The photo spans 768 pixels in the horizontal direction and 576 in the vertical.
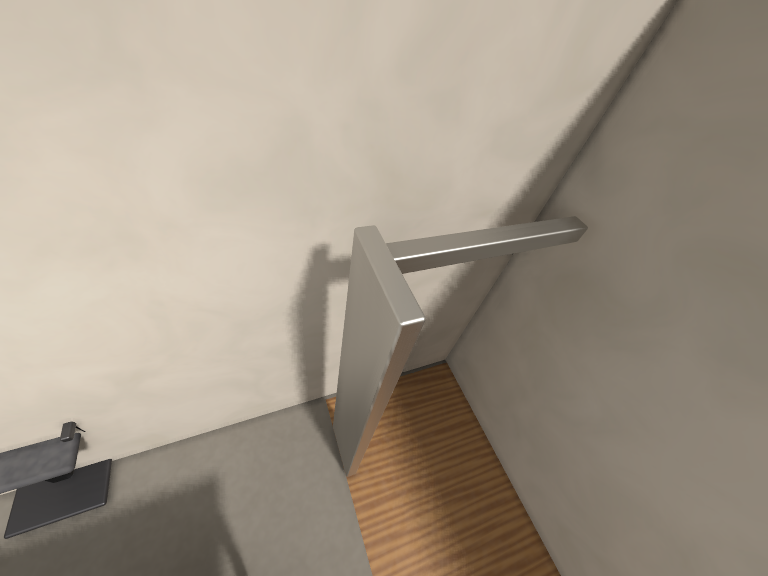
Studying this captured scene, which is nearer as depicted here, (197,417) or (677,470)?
(677,470)

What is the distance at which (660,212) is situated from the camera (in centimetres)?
112.5

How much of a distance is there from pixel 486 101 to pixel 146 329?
148.7cm

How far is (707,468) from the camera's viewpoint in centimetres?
113.5

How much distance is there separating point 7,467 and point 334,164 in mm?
2056

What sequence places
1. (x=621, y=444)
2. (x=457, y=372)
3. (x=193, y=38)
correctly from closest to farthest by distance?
(x=193, y=38) → (x=621, y=444) → (x=457, y=372)

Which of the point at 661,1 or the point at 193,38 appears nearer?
the point at 193,38

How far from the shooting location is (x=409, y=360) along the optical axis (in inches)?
98.35

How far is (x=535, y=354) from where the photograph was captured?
5.898ft

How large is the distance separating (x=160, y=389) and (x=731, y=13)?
255.0 centimetres

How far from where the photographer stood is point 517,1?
0.822 m

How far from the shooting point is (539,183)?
1.418 meters

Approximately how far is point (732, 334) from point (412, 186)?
1154 mm

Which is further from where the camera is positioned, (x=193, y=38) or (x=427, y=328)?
(x=427, y=328)

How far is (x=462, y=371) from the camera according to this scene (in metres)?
2.562

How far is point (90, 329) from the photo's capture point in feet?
3.693

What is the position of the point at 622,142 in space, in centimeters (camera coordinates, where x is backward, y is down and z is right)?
(-119.6, -55.5, 91.0)

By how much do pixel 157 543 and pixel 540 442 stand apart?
226.7 cm

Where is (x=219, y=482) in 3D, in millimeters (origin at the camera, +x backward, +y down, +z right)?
(-1970, 1223, -1034)

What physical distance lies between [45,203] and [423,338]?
6.412 ft

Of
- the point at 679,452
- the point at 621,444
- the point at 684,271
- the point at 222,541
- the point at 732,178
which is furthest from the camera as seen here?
the point at 222,541

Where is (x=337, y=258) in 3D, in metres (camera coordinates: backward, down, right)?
(-1.311, -0.123, -0.195)

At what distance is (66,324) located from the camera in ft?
3.520
